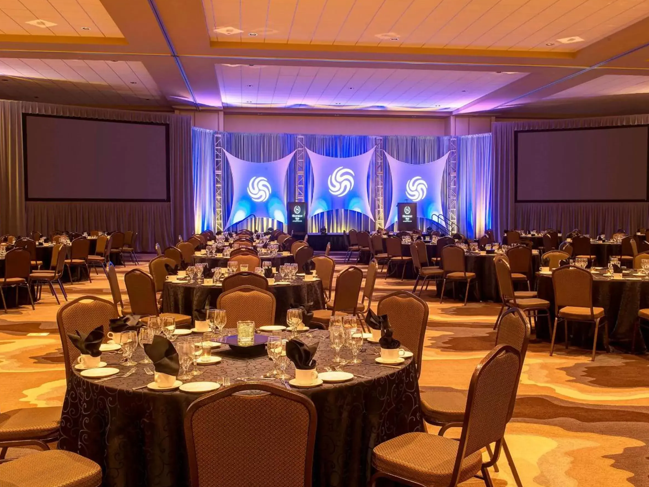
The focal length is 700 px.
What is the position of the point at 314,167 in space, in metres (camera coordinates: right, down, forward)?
(-0.27, -2.16, 20.03)

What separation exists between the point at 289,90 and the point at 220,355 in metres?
13.7

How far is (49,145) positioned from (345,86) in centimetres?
722

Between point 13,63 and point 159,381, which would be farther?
point 13,63

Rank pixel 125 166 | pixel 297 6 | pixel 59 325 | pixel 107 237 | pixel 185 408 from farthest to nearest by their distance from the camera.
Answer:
1. pixel 125 166
2. pixel 107 237
3. pixel 297 6
4. pixel 59 325
5. pixel 185 408

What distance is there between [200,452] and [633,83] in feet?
50.4

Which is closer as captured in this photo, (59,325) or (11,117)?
(59,325)

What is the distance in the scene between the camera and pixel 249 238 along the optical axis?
49.3ft

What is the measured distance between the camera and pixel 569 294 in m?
6.93

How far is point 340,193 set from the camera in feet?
66.4

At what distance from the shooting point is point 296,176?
20.6 metres

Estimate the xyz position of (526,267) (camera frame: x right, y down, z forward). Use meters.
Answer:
(2.94, 0.35, 10.22)

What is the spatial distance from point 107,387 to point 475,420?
1.53 metres

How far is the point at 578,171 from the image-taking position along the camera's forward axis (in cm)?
1873

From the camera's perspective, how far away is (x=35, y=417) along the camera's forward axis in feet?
11.7

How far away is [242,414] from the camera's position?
233cm

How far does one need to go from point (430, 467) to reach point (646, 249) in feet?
34.5

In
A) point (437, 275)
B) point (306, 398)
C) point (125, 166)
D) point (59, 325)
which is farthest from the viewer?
point (125, 166)

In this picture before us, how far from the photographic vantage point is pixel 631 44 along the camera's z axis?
446 inches

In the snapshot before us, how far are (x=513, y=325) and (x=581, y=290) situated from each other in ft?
11.9

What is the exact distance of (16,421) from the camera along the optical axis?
3.49m

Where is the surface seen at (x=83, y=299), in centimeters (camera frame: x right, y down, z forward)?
(-152, 35, 446)

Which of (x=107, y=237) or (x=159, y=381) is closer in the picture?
(x=159, y=381)
